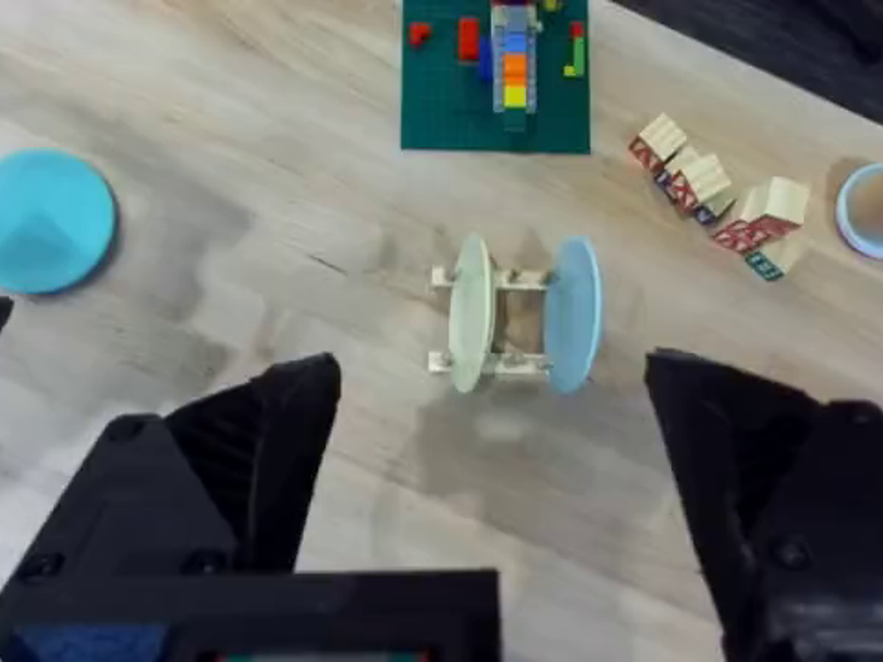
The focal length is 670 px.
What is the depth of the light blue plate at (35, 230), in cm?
53.5
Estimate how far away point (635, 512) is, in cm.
53.6
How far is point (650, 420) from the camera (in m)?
0.546
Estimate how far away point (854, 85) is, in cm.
163.9
